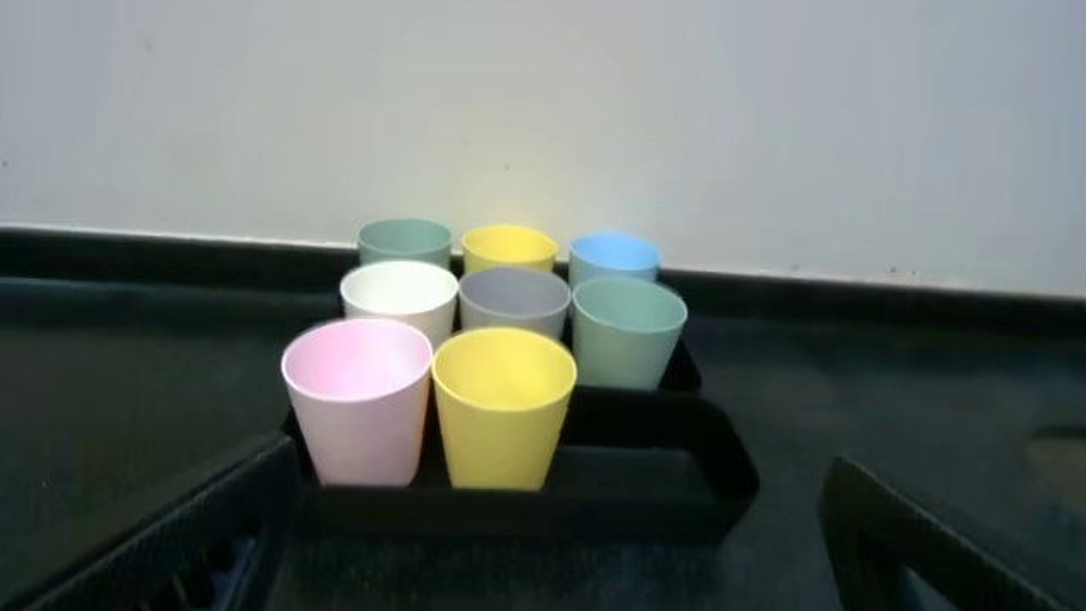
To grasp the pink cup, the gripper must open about 0.062 m.
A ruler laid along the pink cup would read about 0.088 m.
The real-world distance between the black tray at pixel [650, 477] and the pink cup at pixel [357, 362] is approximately 0.190 m.
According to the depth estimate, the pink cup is 0.307 m from the camera.
